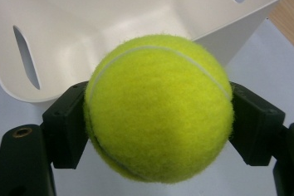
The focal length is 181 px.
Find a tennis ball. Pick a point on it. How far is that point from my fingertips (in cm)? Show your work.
Where the fingertips would meet: at (156, 106), depth ≈ 11.2 cm
Tennis ball: at (159, 106), depth ≈ 6.8 cm
Ahead = object depth − fingertip depth = 6.8 − 11.2 = -4.4 cm
Right of the fingertips ≈ -0.2 cm
Down from the fingertips ≈ -0.3 cm
Distance = √(ahead² + right² + down²) = √((-4.4)² + (-0.2)² + (-0.3)²) = 4.4 cm
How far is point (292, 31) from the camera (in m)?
0.336
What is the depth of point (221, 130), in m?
0.076
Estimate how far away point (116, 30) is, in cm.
31.6
